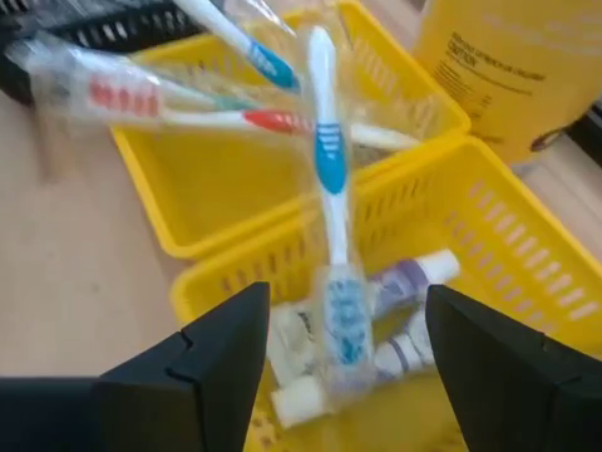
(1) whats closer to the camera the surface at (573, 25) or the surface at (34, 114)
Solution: The surface at (573, 25).
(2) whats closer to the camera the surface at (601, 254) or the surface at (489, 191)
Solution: The surface at (489, 191).
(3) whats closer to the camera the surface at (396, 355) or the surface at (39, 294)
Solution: The surface at (396, 355).
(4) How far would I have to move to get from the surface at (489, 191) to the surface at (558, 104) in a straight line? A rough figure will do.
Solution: 6 cm.
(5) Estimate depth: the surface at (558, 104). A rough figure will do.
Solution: 20 cm.
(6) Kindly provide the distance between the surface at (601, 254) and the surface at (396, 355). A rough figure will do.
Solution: 15 cm.
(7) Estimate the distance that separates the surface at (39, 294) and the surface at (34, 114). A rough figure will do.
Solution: 12 cm.
